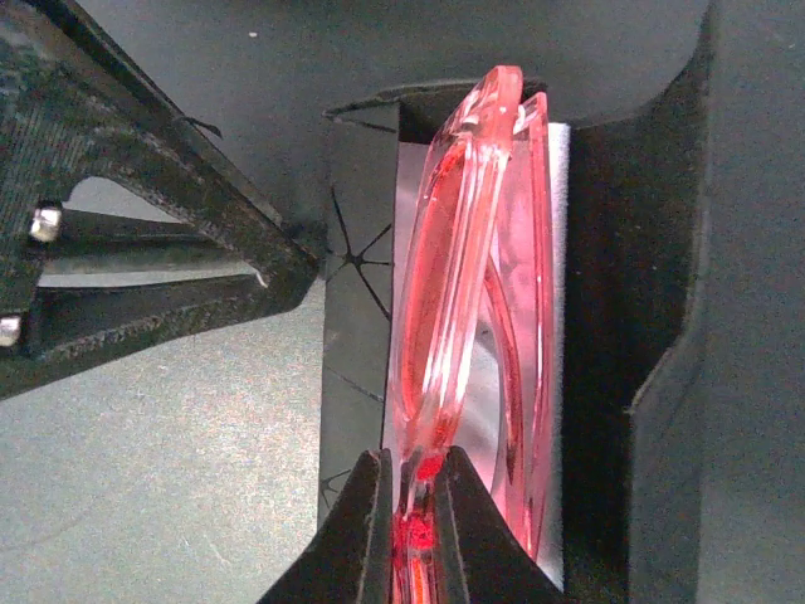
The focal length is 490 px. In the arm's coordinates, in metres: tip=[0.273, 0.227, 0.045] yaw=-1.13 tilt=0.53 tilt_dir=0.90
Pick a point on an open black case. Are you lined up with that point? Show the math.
Open black case: pixel (642, 252)
Going straight down, the gripper lands at: (411, 475)
Gap right in the image ≈ 0.049 m
Gap up in the image ≈ 0.045 m
Image right, in the arm's axes = (cos(yaw), sin(yaw)) = (cos(-1.13), sin(-1.13)) = (0.427, -0.904)
Image up, in the arm's axes = (-sin(yaw), cos(yaw)) = (0.904, 0.427)
Move = gap right · image right + gap up · image up = 0.049 · (0.427, -0.904) + 0.045 · (0.904, 0.427) = (0.062, -0.025) m
Target = tip + move = (0.273, 0.227) + (0.062, -0.025) = (0.335, 0.202) m
Distance to move = √(0.062² + (-0.025)²) = 0.067 m
Lined up (within 0.02 m)? 0.067 ≥ 0.02, so no
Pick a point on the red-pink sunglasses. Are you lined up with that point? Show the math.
Red-pink sunglasses: pixel (472, 290)
Going straight down, the gripper lands at: (411, 475)
Gap right in the image ≈ 0.012 m
Gap up in the image ≈ 0.035 m
Image right, in the arm's axes = (cos(yaw), sin(yaw)) = (cos(-1.13), sin(-1.13)) = (0.427, -0.904)
Image up, in the arm's axes = (-sin(yaw), cos(yaw)) = (0.904, 0.427)
Move = gap right · image right + gap up · image up = 0.012 · (0.427, -0.904) + 0.035 · (0.904, 0.427) = (0.037, 0.004) m
Target = tip + move = (0.273, 0.227) + (0.037, 0.004) = (0.310, 0.231) m
Distance to move = √(0.037² + 0.004²) = 0.037 m
Lined up (within 0.02 m)? 0.037 ≥ 0.02, so no
